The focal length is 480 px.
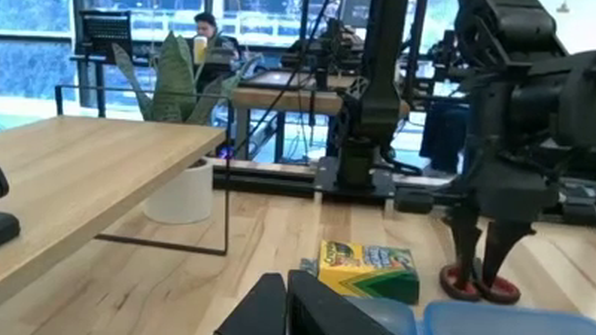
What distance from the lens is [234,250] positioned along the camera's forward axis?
0.557 metres

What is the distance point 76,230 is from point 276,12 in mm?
3626

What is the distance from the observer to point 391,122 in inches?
28.28

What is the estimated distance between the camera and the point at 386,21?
26.71 inches

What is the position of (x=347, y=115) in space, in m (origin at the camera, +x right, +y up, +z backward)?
(0.070, 0.075, -0.731)

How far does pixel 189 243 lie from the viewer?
1.850 ft

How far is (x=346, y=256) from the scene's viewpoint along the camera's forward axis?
0.497 metres

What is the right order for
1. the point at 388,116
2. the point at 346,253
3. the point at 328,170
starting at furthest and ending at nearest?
the point at 328,170, the point at 388,116, the point at 346,253

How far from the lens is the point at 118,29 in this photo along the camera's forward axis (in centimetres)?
351.5

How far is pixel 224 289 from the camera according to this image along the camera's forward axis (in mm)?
470

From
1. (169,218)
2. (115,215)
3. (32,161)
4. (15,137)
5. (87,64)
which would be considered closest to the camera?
(115,215)

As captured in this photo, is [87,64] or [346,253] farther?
[87,64]

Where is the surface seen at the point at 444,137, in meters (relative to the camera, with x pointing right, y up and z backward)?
(0.855, 0.168, -3.006)

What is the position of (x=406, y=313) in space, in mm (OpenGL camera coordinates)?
(89, -123, -408)

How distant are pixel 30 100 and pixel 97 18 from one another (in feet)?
3.435

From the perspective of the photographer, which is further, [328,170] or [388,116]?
[328,170]

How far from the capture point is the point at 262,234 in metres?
0.614

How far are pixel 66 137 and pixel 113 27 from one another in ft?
11.330

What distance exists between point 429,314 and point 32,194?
0.305 meters

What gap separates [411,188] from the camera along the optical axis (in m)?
0.749

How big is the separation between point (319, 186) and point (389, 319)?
35.7 cm

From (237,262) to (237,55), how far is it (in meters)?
3.100

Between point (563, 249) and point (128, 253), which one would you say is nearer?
point (128, 253)
